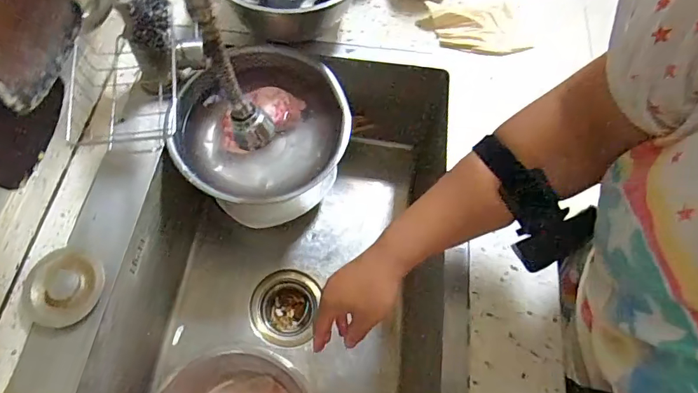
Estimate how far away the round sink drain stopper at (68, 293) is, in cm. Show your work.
Endpoints: (23, 288), (103, 288)
True size ~ 8.7 cm
Apparent size = 103 - 23 = 80 px
Focal length ~ 450 px
Depth = focal length * true size / apparent size = 450 * 8.7 / 80 = 48.9 cm
